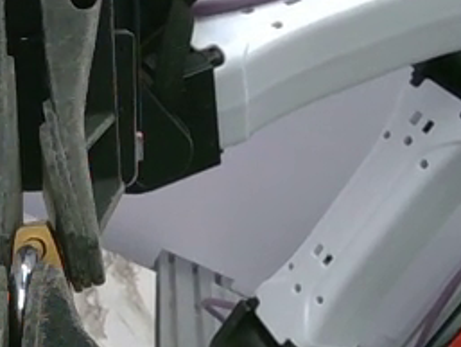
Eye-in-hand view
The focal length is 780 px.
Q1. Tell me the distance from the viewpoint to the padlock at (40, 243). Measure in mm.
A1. about 171 millimetres

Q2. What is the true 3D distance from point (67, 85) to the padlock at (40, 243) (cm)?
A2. about 4.5 centimetres

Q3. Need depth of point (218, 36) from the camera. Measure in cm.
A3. about 37.9 centimetres

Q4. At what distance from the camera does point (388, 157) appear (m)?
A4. about 0.518 metres

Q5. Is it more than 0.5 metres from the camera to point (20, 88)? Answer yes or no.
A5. no

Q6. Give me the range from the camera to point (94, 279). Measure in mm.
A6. about 177 millimetres

